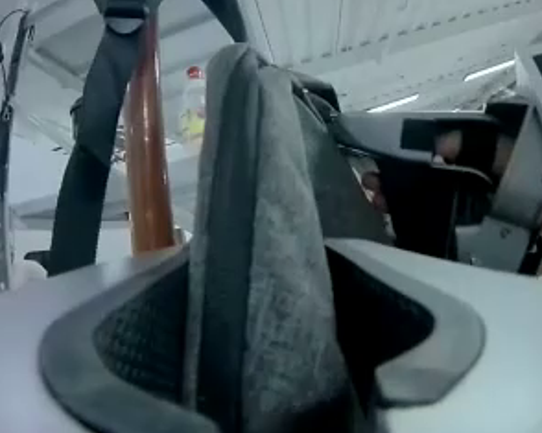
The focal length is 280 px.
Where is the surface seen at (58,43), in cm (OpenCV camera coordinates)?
(-54.7, -38.9, 49.6)

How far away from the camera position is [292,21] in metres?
1.986

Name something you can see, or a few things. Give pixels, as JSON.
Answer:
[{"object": "pole", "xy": [150, 172]}]

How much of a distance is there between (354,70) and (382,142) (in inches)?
138.24

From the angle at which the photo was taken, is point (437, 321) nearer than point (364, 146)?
Yes

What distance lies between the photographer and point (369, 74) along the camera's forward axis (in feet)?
10.629

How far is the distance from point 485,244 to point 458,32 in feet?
12.779

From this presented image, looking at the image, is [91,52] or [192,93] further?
[91,52]

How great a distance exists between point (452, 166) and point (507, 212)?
4.0cm

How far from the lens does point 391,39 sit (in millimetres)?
2594

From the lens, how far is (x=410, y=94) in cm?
392.6

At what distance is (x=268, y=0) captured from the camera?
166.2 cm

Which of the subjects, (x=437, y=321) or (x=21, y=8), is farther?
(x=21, y=8)

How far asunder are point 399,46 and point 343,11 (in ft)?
3.531

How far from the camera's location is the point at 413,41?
2618 millimetres

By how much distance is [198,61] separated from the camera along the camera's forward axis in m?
0.767

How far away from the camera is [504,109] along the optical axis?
0.393 ft

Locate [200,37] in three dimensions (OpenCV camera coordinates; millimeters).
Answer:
(-205, -490, 652)
